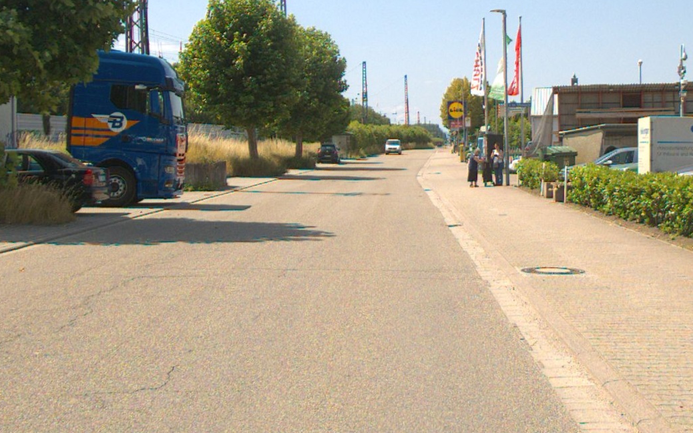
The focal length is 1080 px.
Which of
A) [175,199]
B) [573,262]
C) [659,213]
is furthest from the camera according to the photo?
[175,199]

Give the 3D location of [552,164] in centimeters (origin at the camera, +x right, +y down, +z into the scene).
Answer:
(656, -157, 3395)

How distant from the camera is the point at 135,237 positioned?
61.1ft

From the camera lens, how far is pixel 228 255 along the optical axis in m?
15.5

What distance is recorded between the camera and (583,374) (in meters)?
7.34

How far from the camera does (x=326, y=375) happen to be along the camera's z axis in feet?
24.2

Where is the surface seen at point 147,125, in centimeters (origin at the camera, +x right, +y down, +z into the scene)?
(-502, -221, 2744)

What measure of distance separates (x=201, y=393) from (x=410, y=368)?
1.52 metres

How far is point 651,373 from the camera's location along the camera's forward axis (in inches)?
280

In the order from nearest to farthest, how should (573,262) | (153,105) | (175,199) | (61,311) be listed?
(61,311) < (573,262) < (153,105) < (175,199)

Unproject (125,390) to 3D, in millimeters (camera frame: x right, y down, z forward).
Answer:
(-1393, 1044, 6980)

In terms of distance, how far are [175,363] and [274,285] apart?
4.40 meters

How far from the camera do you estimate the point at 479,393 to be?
6.76 meters

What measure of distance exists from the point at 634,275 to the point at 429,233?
7235 mm

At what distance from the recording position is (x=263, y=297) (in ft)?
37.0

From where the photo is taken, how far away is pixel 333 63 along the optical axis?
72705 mm

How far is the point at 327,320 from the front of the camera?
32.2 feet

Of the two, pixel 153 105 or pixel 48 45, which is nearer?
pixel 48 45

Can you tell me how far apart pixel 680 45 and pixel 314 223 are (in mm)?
26359

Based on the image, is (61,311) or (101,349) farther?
(61,311)

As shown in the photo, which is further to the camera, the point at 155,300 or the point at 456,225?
the point at 456,225

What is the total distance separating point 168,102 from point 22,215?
7423mm

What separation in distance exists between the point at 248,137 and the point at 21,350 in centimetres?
4858
